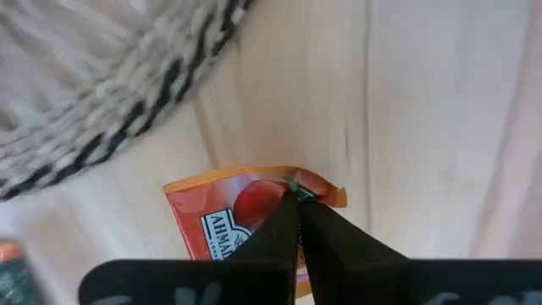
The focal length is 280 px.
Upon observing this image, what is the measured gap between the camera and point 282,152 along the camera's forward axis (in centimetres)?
12.4

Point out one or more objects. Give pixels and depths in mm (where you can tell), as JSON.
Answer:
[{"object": "orange sachet", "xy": [229, 211]}, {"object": "mat", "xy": [101, 93], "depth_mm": 106}]

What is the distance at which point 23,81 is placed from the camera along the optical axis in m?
0.10

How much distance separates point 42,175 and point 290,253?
122 millimetres

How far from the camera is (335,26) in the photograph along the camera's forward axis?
0.338ft

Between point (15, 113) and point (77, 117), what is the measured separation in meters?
0.02

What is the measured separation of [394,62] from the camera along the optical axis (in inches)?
4.28

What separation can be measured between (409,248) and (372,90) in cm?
9.3

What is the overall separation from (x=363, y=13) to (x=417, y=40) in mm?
24

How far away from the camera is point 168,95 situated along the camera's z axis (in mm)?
108

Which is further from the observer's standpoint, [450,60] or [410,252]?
[410,252]

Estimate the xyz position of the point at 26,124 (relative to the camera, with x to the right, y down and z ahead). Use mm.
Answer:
(-99, -12, 110)

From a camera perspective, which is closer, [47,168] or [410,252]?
[47,168]

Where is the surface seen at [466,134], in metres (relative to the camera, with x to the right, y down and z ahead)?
(0.087, -0.008, 0.122)

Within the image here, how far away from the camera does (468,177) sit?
5.18 inches

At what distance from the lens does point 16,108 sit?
0.354 ft

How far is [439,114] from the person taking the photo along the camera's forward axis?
118mm
